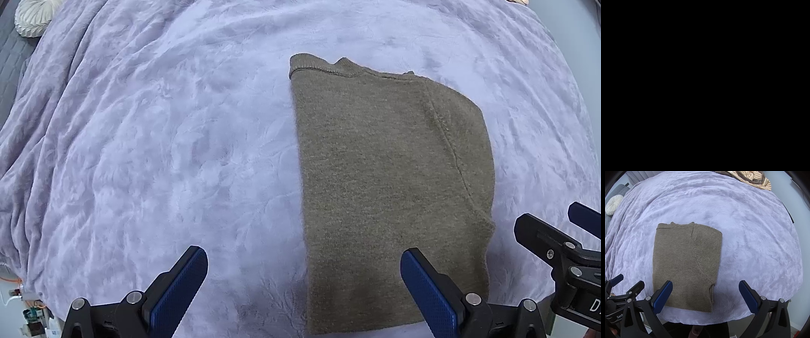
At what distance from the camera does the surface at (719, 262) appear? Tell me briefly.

Somewhere near 232 millimeters.

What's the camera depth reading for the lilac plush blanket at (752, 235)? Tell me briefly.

Its depth is about 250 millimeters.

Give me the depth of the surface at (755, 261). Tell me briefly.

Approximately 231 millimeters.

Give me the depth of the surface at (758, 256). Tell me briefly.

About 233 millimeters.

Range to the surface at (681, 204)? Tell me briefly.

About 282 millimeters from the camera.

